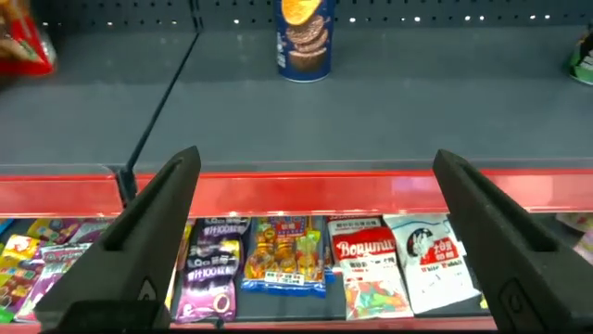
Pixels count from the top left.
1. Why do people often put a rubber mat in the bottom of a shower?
To avoid slipping
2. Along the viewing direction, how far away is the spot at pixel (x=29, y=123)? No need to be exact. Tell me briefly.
The spot at pixel (x=29, y=123) is at a depth of 306 millimeters.
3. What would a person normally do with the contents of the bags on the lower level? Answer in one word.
Eat
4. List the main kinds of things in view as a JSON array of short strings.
["gripper fingers", "grey shelf", "red shelf edge", "blue can", "bags of candy", "perforated back panel"]
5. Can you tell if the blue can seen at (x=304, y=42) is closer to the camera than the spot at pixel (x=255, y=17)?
yes
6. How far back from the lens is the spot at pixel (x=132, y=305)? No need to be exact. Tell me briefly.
The distance between the lens and the spot at pixel (x=132, y=305) is 62 millimeters.
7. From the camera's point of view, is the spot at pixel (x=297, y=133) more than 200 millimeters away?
yes
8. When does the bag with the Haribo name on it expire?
The photo doesn't show its expiry date, so I can't tell.
